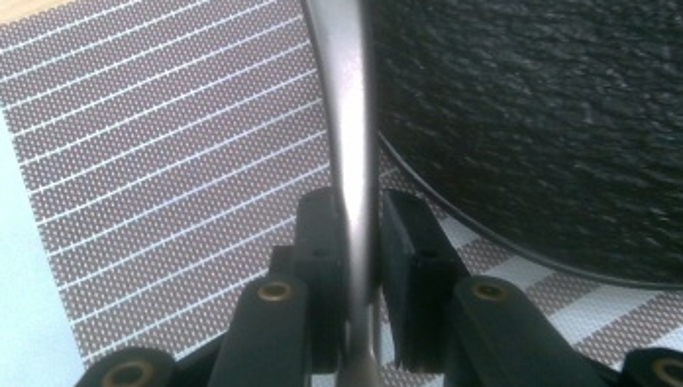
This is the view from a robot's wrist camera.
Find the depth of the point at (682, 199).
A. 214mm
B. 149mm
B
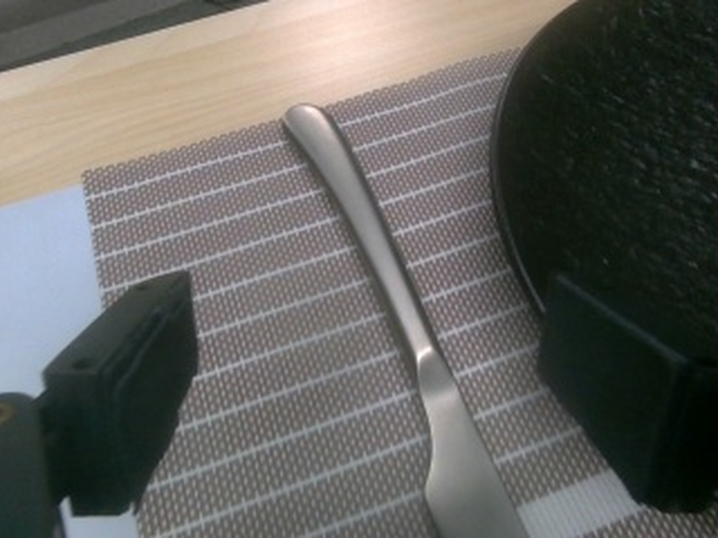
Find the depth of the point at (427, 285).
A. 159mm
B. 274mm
A
